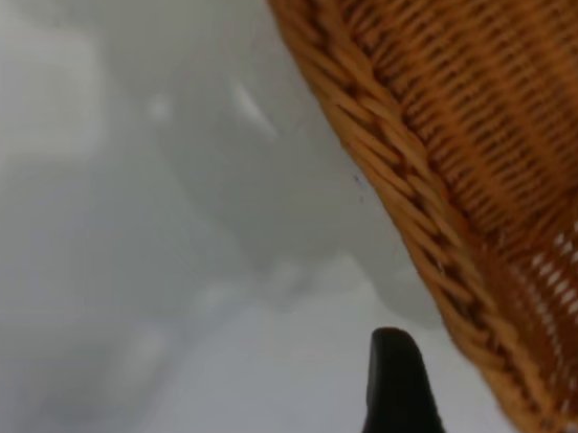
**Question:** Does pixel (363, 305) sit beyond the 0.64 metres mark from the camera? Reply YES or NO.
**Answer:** NO

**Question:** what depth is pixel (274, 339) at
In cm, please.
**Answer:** 27.9 centimetres

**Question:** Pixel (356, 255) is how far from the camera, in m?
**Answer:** 0.277 metres

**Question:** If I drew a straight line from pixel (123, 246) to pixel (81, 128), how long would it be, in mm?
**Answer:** 49 millimetres

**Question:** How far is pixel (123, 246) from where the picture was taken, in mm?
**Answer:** 256 millimetres

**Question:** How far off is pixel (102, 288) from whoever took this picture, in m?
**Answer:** 0.259 metres

